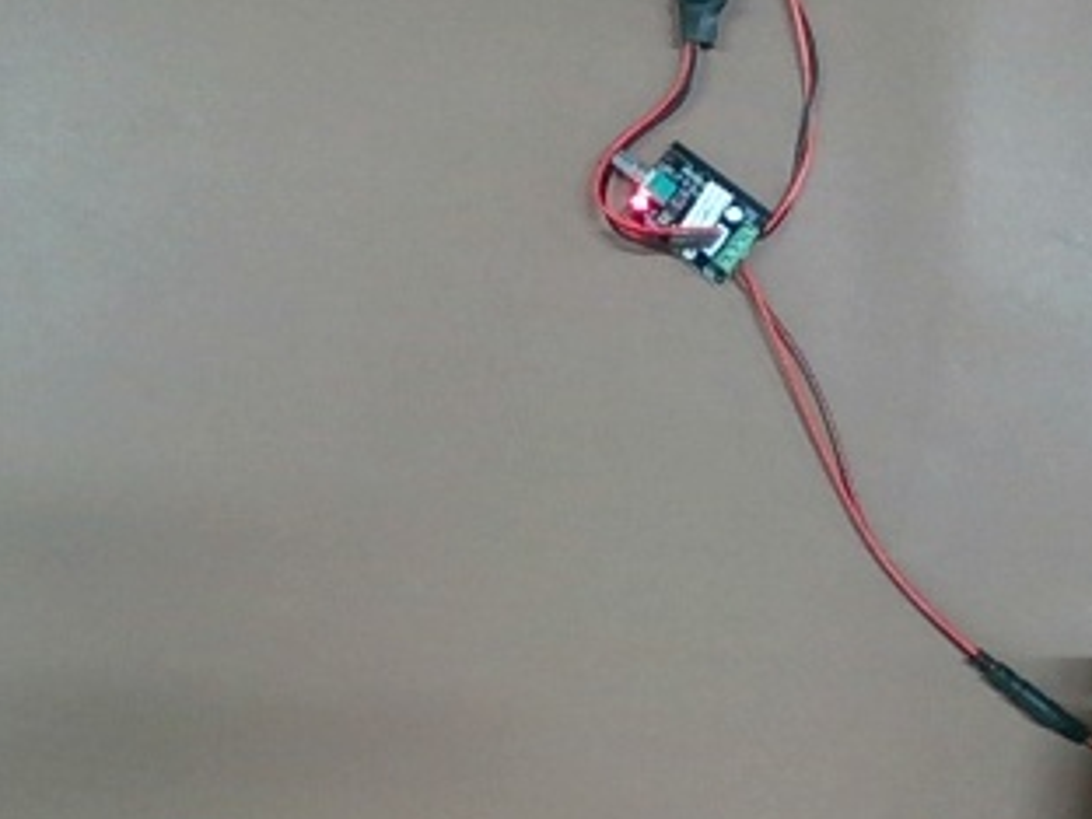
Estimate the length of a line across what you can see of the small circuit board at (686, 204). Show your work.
Actual size ≈ 5.0 cm
Edge pixels: (650, 175), (748, 253)
Apparent size = √((748 - 650)² + (253 - 175)²) = 125 px
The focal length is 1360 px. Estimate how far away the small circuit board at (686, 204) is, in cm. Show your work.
Depth = focal length · actual size / apparent size = 1360 · 5.0 / 125 = 54.4 cm
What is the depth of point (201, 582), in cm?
56.7
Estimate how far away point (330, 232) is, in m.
0.548
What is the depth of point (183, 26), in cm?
53.6
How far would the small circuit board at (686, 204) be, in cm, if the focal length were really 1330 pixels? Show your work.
Depth = focal length · actual size / apparent size = 1330 · 5.0 / 125 = 53.2 cm
